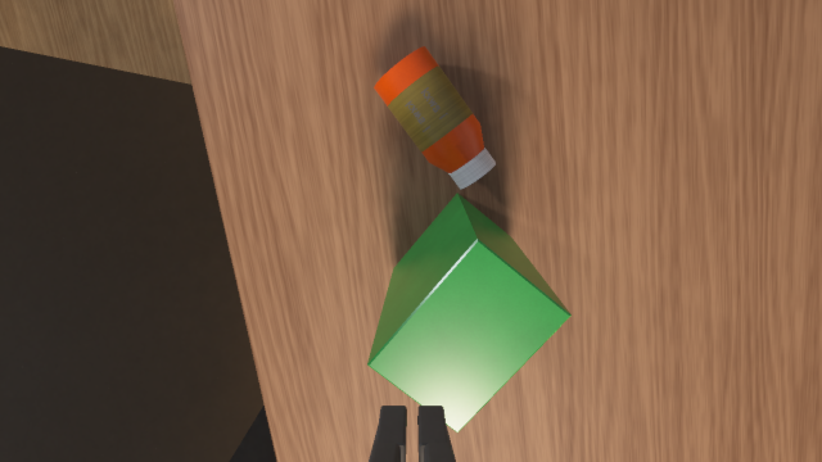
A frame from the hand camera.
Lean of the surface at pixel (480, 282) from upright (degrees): 90 degrees
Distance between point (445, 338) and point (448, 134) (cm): 14.0 centimetres
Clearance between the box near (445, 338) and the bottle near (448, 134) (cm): 0.5 centimetres
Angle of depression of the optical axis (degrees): 78 degrees
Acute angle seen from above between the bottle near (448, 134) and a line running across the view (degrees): 53 degrees
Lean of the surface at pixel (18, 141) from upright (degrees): 0 degrees
